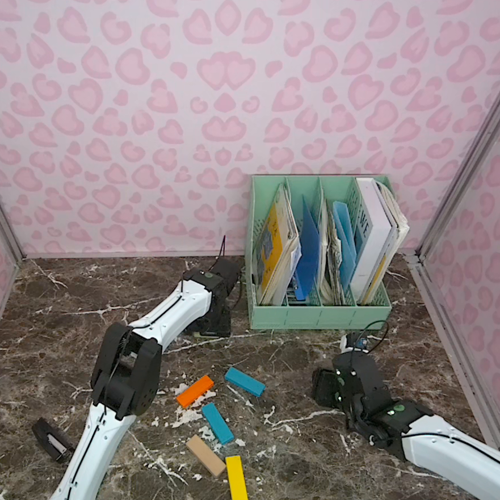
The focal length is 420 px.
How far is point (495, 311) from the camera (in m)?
1.001
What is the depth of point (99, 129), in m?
0.985
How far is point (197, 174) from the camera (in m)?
1.077
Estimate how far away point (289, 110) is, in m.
0.952
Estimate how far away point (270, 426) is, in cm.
91.2
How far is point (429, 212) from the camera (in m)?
1.170
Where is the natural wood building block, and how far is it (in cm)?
(211, 461), 85.6 cm
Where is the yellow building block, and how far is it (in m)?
(238, 487), 0.820 m
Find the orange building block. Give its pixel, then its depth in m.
(195, 390), 0.960 m
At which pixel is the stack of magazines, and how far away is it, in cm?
(330, 246), 92.7 cm
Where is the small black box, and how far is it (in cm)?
(55, 440), 87.6 cm
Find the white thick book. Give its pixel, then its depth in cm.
(372, 243), 94.6 cm
